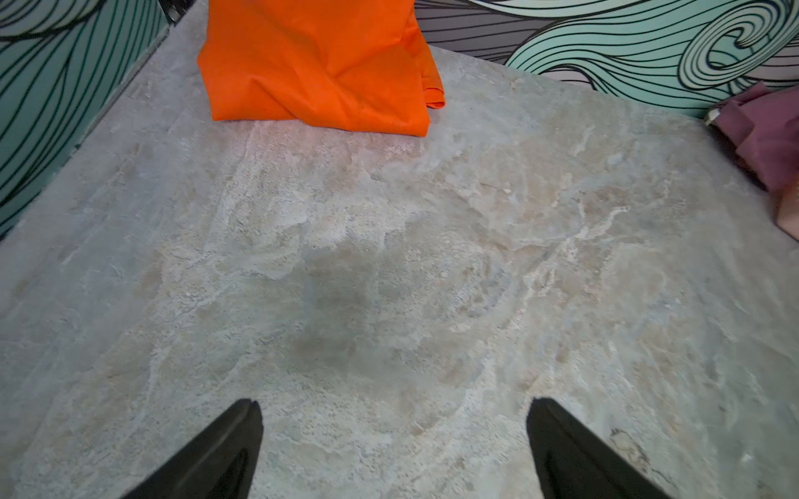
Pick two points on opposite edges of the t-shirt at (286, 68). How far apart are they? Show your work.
Physical size ≈ 23.5 cm
Edges: (199, 68), (436, 68)
Apparent size = 436 - 199 = 237 px
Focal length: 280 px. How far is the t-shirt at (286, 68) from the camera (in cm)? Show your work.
Depth = focal length · physical size / apparent size = 280 · 23.5 / 237 = 27.8 cm
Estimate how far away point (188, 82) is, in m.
0.287
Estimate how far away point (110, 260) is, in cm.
20.4
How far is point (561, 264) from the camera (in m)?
0.268
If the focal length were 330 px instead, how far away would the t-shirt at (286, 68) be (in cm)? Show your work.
Depth = focal length · physical size / apparent size = 330 · 23.5 / 237 = 32.7 cm
